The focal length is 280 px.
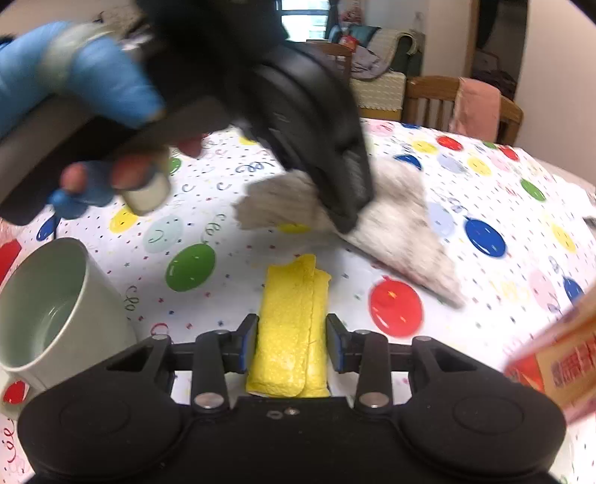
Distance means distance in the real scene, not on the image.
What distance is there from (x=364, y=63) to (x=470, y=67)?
773mm

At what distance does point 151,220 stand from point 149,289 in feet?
0.287

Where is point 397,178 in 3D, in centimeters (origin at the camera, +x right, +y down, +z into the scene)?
(7.3, -4.7, 19.3)

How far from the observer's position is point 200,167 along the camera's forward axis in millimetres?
317

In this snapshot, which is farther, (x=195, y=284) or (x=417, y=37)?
(x=417, y=37)

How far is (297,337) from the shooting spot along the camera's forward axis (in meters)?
0.133

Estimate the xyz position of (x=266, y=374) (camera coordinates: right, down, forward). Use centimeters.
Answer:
(-1.5, 6.2, 12.0)

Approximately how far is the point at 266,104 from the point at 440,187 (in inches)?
9.84

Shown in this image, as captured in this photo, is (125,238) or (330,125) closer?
(330,125)

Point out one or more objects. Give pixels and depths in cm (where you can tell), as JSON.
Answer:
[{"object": "pale green mug", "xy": [47, 307]}, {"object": "folded yellow cloth", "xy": [291, 329], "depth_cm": 13.6}]

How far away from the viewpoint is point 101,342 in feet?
0.335

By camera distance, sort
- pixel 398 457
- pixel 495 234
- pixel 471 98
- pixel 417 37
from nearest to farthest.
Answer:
pixel 398 457, pixel 495 234, pixel 471 98, pixel 417 37

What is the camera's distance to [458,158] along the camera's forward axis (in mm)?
329

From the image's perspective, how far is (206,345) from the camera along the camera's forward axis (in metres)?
0.091

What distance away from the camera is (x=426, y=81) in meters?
0.652

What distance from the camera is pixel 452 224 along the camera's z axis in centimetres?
23.6

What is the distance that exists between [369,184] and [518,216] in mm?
253

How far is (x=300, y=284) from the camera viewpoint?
157 millimetres
